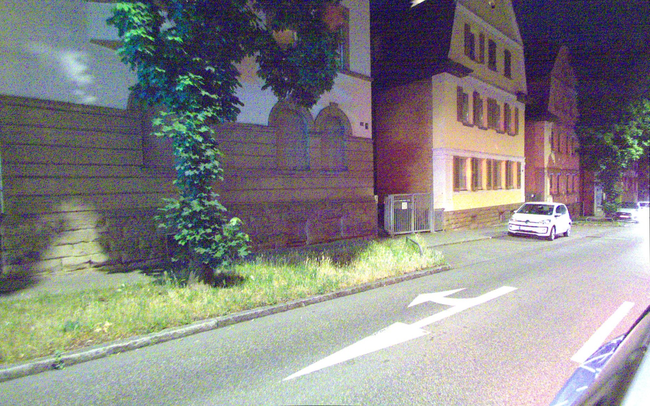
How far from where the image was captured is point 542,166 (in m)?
23.2

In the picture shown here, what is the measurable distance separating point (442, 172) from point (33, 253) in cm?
1382

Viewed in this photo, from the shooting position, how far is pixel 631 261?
27.6 ft

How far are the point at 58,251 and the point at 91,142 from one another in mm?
1969

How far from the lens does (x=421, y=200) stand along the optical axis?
1562 centimetres

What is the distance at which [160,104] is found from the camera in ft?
15.3

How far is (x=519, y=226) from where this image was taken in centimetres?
1387

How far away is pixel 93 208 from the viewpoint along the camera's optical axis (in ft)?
20.8

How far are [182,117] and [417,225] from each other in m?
10.6

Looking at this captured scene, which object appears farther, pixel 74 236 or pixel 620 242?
pixel 620 242

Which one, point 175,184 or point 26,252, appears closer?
point 175,184

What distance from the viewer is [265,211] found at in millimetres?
8717

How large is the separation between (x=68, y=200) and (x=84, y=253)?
38.3 inches

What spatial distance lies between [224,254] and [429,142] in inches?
427

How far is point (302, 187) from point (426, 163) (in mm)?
8033

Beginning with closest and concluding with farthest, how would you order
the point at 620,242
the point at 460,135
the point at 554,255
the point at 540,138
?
the point at 554,255 → the point at 620,242 → the point at 460,135 → the point at 540,138

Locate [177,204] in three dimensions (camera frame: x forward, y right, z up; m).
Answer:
(4.73, -2.01, -0.07)

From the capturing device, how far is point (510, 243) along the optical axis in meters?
11.6

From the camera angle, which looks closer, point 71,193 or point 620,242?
point 71,193

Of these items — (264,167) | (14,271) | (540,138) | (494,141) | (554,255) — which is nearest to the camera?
(14,271)

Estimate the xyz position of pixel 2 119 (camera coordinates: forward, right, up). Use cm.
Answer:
(553, -523, 126)

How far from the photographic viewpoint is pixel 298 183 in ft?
31.0

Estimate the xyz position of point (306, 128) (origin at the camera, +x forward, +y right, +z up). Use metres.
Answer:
(9.77, -0.41, 1.98)
